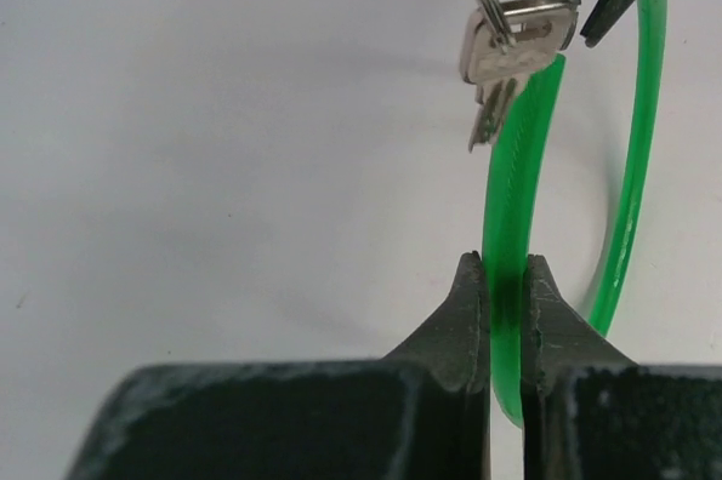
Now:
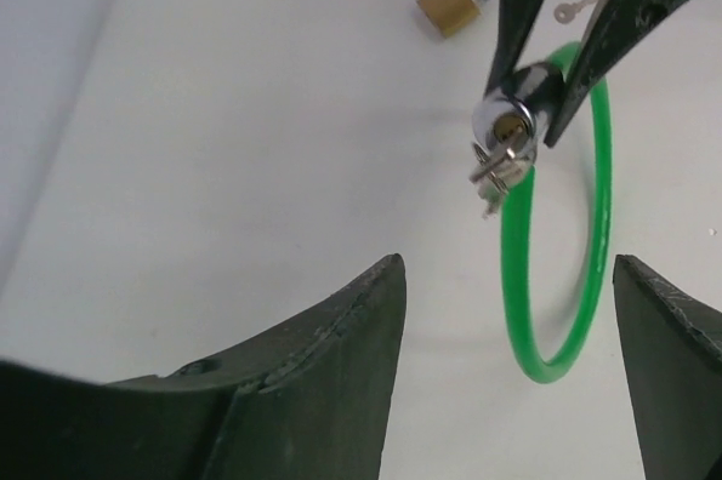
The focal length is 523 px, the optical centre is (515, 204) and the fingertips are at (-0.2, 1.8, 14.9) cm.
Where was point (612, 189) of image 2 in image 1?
[642, 193]
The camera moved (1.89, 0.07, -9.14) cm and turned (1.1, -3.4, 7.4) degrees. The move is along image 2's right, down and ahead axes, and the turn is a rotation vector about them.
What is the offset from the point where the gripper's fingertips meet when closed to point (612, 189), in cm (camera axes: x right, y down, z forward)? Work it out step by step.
In image 1: (642, 193)
Lens distortion: small
Without the rotation = (642, 193) rotated by (-1.1, 3.4, -7.4) degrees = (673, 184)
Disparity in x = 673 - 612 = 61 px
Pixels from centre = 673 - 515 = 158 px
Depth = (focal length · move right - pixels from centre · move ahead) / disparity = (523 · 1.89 - 158 · (-9.14)) / 61 = (988.47 - (-1444.12)) / 61 = 2432.59 / 61 = 39.9 cm
Right of the camera = (x - centre x) · depth / focal length = (612 - 515) · 39.9 / 523 = 7.4 cm
Down from the camera = (y - centre y) · depth / focal length = (189 - 204) · 39.9 / 523 = -1.1 cm
From the fingertips = (right, down, depth) - fingertips = (7.4, -1.1, 39.9) - (-0.2, 1.8, 14.9) = (7.6, -2.9, 25.0) cm
Would closing now pinch that exact spot? no
